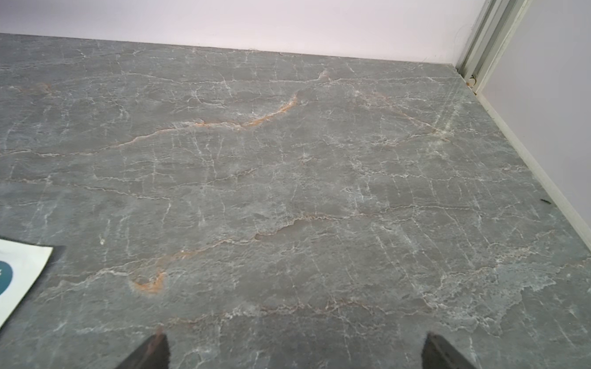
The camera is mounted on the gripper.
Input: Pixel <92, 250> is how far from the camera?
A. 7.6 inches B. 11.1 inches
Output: A. 7.6 inches
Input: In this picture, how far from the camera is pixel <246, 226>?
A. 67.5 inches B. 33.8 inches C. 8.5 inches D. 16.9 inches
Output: C. 8.5 inches
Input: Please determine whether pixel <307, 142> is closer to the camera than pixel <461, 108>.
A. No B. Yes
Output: B. Yes
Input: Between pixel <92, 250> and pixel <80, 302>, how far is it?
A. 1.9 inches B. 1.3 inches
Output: B. 1.3 inches
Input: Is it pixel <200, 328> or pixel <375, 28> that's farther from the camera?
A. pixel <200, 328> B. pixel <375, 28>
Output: B. pixel <375, 28>
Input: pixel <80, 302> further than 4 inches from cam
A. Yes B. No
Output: A. Yes
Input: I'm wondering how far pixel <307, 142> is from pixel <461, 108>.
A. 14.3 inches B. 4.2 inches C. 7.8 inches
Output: C. 7.8 inches
